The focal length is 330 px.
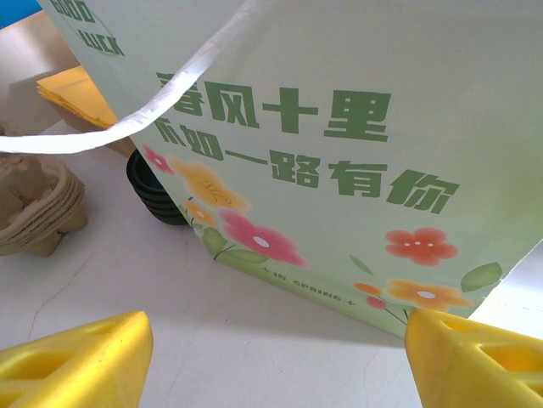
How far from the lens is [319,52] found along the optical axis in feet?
0.313

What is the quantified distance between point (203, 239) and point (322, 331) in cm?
12.7

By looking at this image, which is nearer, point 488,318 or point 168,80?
point 168,80

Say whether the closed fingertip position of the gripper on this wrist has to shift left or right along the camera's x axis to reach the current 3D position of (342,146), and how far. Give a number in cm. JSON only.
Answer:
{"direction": "right", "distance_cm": 2.4}

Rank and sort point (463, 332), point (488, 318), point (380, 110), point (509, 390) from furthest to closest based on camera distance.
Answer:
point (488, 318) → point (380, 110) → point (463, 332) → point (509, 390)

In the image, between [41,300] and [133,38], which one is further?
[41,300]

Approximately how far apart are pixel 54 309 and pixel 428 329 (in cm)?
35.4

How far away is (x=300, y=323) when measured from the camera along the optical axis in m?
0.277

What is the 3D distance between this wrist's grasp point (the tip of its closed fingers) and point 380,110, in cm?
7.1

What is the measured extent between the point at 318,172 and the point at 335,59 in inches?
1.98

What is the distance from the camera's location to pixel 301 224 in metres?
0.180

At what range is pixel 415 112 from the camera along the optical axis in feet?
0.316

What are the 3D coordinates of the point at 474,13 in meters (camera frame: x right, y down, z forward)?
(0.044, -0.041, 0.071)

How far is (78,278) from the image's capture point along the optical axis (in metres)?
0.340

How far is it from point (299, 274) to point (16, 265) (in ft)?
1.064

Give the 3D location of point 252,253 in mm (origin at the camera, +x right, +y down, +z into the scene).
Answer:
(-15, 39, 258)

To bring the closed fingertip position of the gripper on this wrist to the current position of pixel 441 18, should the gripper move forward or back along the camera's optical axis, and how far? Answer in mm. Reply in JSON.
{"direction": "back", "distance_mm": 19}

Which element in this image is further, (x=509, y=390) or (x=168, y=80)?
(x=168, y=80)

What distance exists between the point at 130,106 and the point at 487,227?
0.174 m

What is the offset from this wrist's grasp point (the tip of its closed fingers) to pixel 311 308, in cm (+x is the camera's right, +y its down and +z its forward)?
(3.2, 5.4, 18.9)

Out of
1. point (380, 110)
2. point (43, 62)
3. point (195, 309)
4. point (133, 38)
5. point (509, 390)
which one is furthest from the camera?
point (43, 62)

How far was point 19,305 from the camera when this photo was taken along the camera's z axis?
331 mm

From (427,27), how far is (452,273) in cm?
11.5

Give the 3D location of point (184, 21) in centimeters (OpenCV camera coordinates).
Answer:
(-2.8, -5.9, 10.7)

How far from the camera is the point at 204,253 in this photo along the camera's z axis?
0.333 metres

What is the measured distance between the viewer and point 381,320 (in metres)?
0.246

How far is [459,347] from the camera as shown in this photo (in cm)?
6.9
